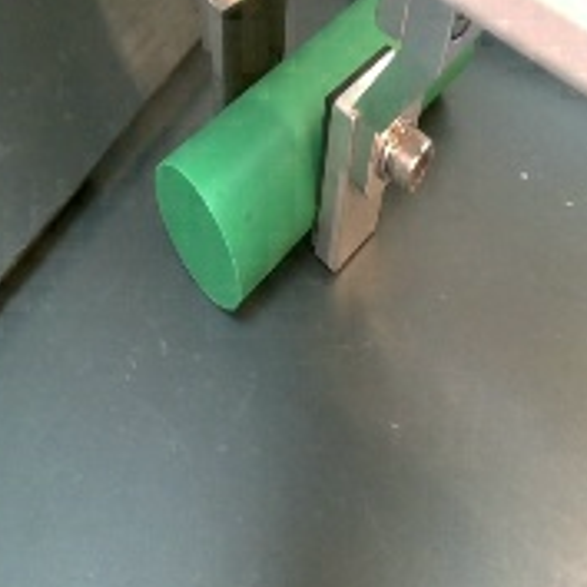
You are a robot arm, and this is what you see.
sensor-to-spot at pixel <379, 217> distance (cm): 15.2
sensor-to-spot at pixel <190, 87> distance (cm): 17.8
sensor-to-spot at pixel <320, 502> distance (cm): 11.3
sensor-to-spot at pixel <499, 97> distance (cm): 17.7
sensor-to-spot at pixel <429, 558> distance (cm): 10.8
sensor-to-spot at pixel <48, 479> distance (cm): 11.4
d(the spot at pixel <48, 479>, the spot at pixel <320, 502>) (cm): 6.1
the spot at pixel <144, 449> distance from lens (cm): 11.8
